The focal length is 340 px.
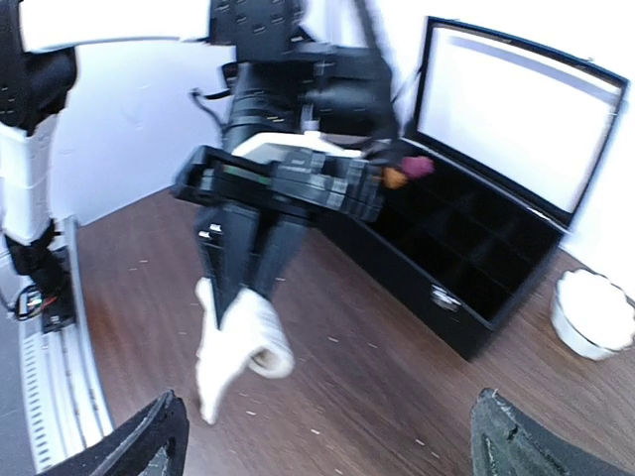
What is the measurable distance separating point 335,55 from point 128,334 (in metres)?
0.419

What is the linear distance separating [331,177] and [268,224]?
0.235 feet

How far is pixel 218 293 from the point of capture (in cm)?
19.4

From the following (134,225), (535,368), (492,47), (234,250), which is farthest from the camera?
(134,225)

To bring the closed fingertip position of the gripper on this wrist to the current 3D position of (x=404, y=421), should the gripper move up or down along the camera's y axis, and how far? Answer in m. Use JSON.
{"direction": "down", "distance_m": 0.142}

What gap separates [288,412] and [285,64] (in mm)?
329

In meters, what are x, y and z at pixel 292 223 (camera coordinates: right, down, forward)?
(-0.018, -0.007, 0.202)

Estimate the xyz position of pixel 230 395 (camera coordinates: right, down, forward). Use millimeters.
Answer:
(-102, 178, 338)

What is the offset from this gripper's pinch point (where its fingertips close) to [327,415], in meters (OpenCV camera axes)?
(0.004, 0.135, 0.230)

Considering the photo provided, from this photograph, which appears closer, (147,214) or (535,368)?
(535,368)

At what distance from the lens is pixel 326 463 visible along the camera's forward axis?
28.1cm

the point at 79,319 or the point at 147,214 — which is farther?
the point at 147,214

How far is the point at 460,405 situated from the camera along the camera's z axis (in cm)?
31.9

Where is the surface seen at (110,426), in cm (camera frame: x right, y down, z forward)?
(-24.6, 22.2, 29.2)

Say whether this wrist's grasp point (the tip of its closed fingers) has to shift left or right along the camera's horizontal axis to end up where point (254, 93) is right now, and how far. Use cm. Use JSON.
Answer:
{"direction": "left", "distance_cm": 4.9}

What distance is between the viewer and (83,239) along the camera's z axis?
0.543m

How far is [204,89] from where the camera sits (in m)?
0.656

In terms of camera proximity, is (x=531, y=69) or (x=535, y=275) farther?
(x=531, y=69)

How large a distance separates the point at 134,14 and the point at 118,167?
53.9 cm

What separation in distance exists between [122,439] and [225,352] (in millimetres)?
97

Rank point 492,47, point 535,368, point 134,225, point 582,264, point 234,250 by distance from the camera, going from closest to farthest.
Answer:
point 234,250, point 535,368, point 492,47, point 582,264, point 134,225

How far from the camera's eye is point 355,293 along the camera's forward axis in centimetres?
44.7

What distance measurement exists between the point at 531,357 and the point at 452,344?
11.3 cm

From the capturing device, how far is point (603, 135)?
0.340 meters

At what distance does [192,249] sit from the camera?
0.516 meters

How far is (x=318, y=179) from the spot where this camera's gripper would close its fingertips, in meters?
0.089

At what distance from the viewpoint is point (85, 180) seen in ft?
1.927
